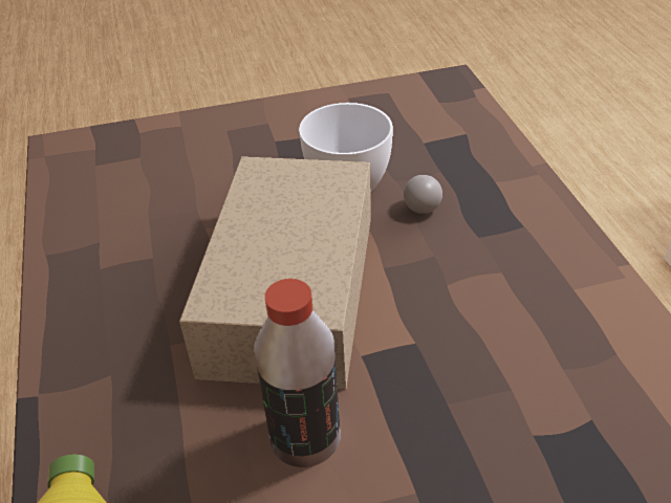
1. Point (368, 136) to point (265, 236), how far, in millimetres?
approx. 231 millimeters
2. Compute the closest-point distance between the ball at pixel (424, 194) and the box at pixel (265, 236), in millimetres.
approx. 36 millimeters
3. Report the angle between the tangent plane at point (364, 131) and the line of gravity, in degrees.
approx. 10 deg
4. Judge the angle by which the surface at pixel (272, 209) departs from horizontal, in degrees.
approx. 0 deg
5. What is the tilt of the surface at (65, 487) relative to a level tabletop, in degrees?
approx. 32 deg
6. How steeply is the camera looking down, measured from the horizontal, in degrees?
approx. 42 deg
